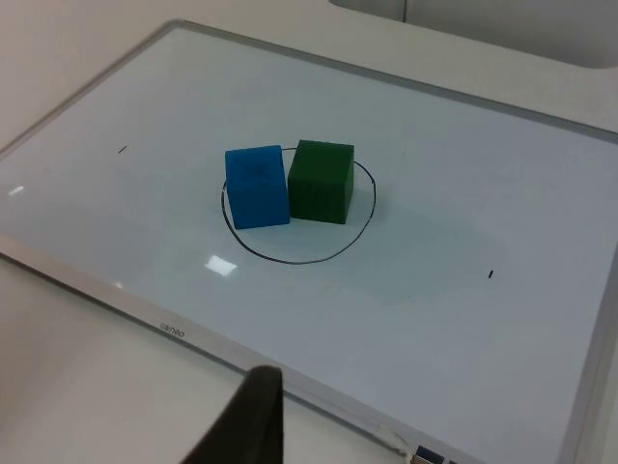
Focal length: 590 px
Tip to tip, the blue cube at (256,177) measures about 2.7 inches.
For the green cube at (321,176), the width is 2.3 inches.
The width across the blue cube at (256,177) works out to 1.9 inches.
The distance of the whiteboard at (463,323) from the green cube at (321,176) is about 6.4 inches.
